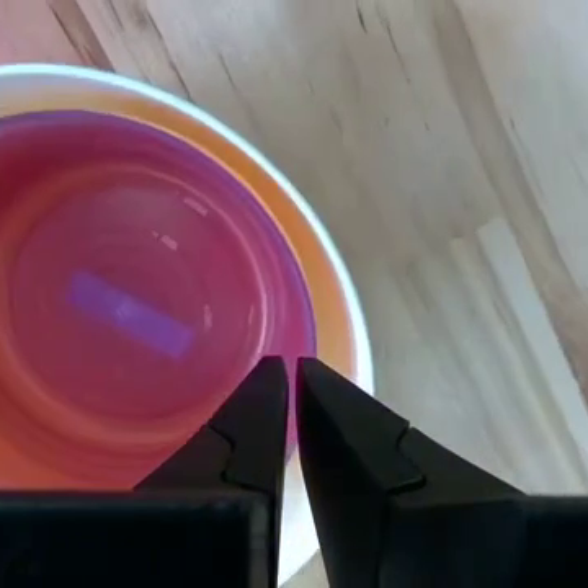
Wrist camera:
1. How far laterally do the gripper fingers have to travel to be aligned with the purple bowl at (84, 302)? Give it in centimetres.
left 6.3
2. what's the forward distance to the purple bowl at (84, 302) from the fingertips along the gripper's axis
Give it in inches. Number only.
2.6
